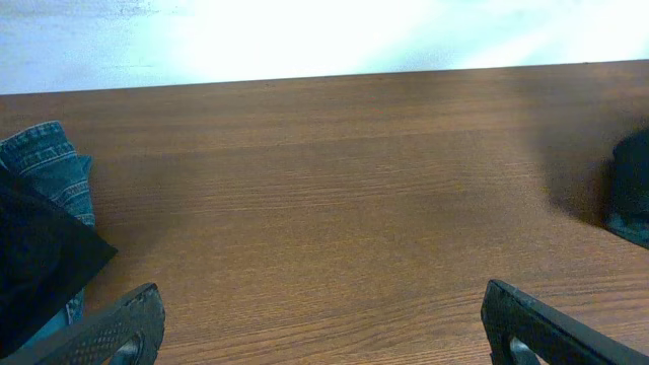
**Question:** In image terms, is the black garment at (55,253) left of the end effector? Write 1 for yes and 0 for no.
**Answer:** 1

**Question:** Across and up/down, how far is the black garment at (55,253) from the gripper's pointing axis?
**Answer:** 8.7 in left, 3.9 in down

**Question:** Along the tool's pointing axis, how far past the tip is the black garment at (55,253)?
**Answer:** ~5.7 in

